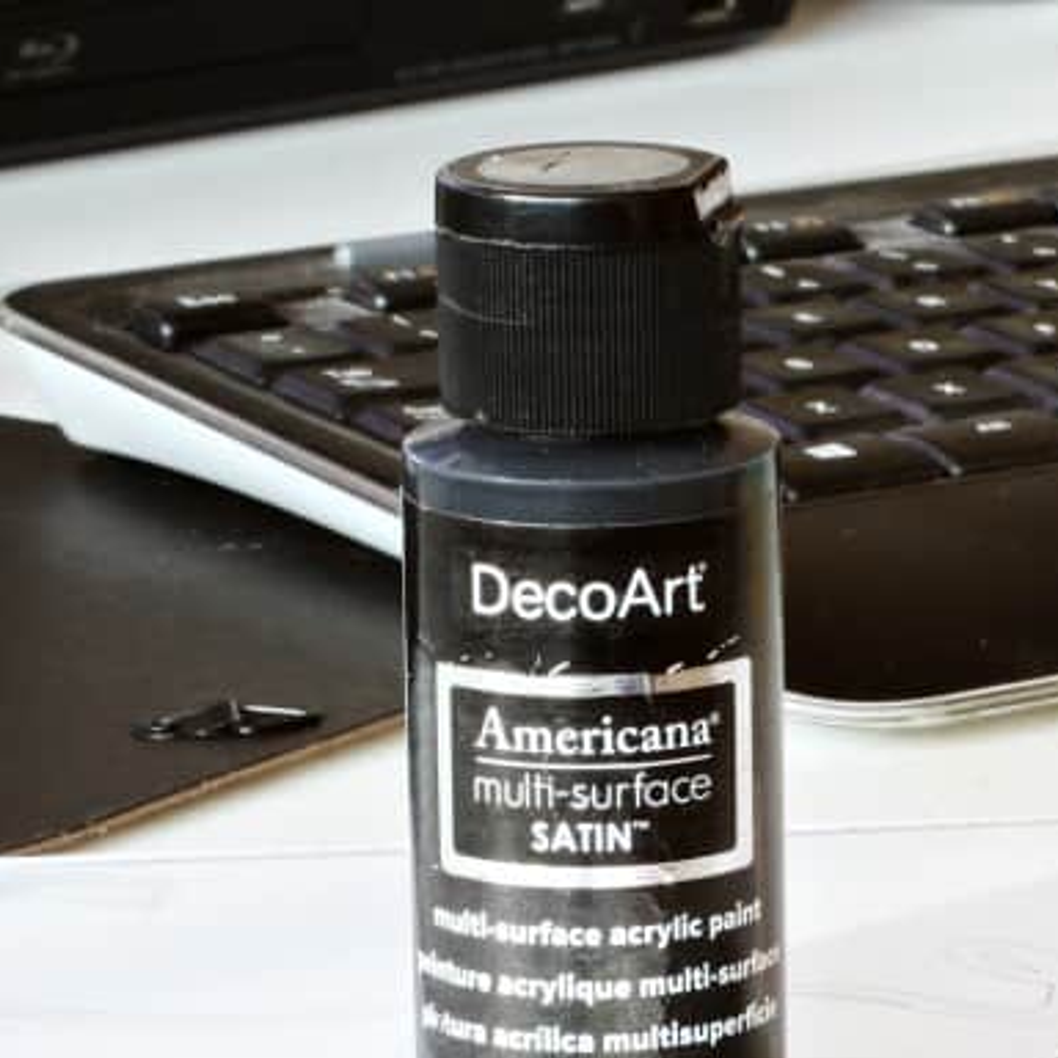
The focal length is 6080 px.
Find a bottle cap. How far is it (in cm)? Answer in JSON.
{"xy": [588, 287], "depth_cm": 60.9}
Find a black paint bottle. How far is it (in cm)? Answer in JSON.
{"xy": [593, 725], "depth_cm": 62.9}
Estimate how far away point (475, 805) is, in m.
0.635
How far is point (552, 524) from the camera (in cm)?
62.0
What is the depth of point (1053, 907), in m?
0.748
